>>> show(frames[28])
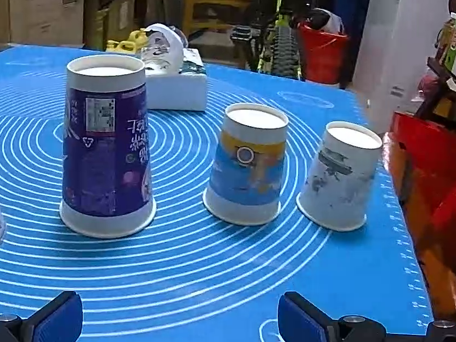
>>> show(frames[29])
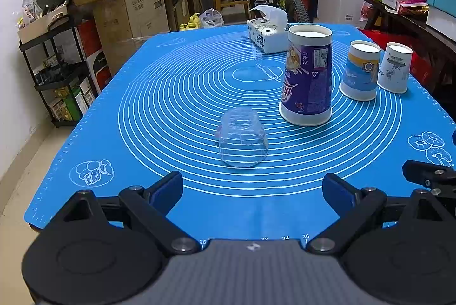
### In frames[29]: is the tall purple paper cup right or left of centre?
right

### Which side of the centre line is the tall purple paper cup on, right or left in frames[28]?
left

